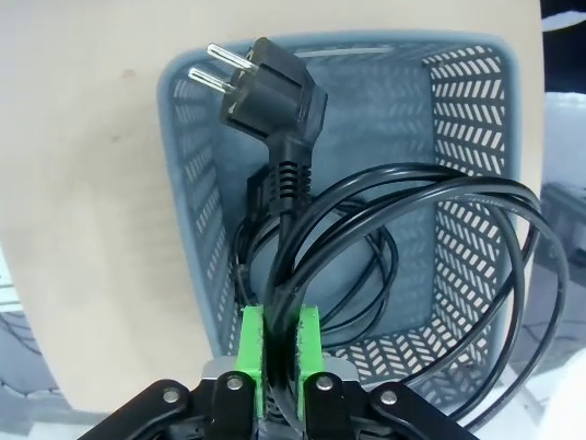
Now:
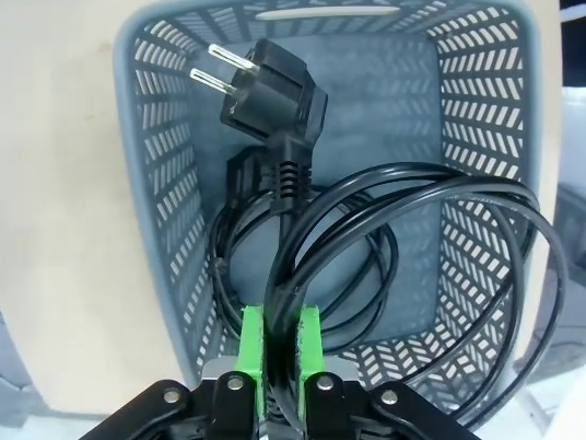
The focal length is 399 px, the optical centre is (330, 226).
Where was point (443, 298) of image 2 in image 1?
[438, 295]
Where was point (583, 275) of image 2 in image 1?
[575, 272]
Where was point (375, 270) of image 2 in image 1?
[378, 272]
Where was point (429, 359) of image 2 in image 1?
[427, 350]
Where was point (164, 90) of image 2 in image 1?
[194, 119]
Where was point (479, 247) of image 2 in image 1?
[469, 250]
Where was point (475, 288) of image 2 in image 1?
[466, 286]
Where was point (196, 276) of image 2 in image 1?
[223, 280]
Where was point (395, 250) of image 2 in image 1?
[395, 253]
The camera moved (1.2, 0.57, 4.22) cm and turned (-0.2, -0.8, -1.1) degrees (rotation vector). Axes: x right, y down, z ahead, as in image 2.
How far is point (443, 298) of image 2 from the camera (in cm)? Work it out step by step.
Same point in image 1: (438, 295)
Lens distortion: small
Without the rotation = (438, 295) rotated by (0.2, 0.8, 1.1) degrees = (443, 296)
Shift in y = 296 - 298 = -2 px, too small to triangulate
Depth by eye: about 36.2 cm
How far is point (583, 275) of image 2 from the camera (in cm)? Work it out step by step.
Same point in image 1: (575, 272)
Lens distortion: too large to triangulate
Depth by eye: about 118.4 cm
